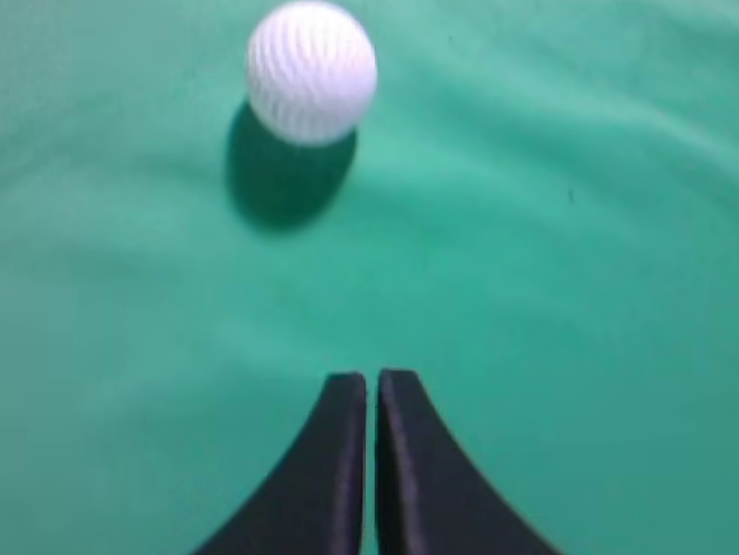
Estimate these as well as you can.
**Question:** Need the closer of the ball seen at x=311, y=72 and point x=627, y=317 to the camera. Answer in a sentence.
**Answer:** The ball seen at x=311, y=72 is nearer.

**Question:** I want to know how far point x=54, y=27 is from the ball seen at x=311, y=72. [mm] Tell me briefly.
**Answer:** ~93 millimeters

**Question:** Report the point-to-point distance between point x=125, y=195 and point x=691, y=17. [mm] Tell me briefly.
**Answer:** Around 200 millimeters.

